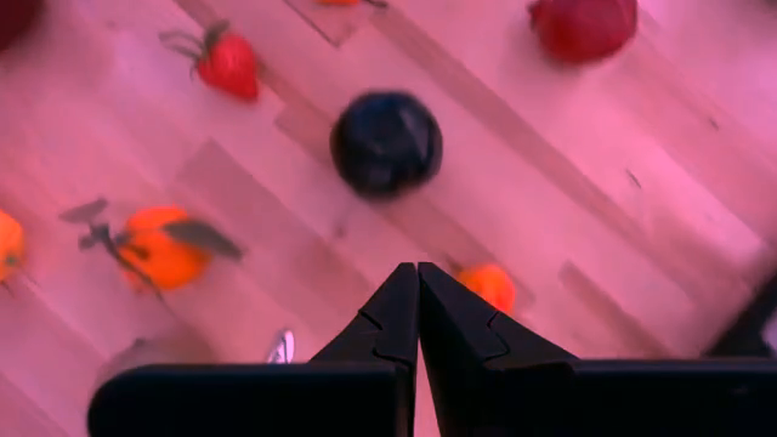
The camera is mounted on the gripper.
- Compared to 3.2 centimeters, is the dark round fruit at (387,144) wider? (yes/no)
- yes
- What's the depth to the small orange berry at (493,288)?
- Close to 20.8 centimeters.
